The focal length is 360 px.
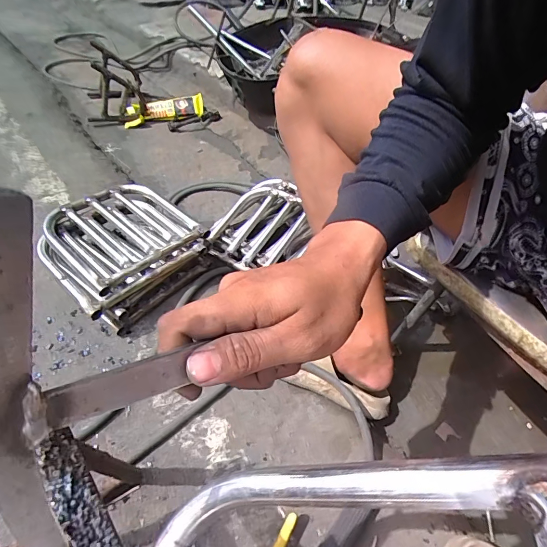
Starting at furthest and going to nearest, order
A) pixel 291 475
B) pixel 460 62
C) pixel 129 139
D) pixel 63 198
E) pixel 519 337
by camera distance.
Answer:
pixel 129 139, pixel 63 198, pixel 519 337, pixel 460 62, pixel 291 475

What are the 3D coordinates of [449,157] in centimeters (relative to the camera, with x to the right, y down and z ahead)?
(14.8, -9.8, 30.6)

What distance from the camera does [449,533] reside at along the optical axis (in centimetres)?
49.8

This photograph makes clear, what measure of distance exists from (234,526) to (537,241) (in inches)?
20.28

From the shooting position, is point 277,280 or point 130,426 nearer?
point 277,280

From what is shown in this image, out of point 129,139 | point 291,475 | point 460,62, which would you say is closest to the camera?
point 291,475

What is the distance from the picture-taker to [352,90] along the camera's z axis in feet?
1.44

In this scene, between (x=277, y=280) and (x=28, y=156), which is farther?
(x=28, y=156)

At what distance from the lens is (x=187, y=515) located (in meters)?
0.23

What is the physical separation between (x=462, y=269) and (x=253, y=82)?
0.89 meters

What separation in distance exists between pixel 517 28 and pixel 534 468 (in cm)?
25.2

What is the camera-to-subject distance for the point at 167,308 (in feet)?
2.35

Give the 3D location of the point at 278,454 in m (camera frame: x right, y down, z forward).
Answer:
(0.008, 0.273, 0.547)

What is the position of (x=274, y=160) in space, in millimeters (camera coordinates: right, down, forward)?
(4, -369, 1181)

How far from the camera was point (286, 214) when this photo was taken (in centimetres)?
87.8

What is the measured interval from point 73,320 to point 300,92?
22.05 inches

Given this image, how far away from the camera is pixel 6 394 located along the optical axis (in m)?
0.13

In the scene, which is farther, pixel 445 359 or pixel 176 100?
pixel 176 100

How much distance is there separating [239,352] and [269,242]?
68.9 centimetres

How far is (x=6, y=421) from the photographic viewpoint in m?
0.13

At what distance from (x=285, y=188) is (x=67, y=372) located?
62.6cm

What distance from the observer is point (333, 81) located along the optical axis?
0.44m

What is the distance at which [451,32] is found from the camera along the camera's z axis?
0.889 ft
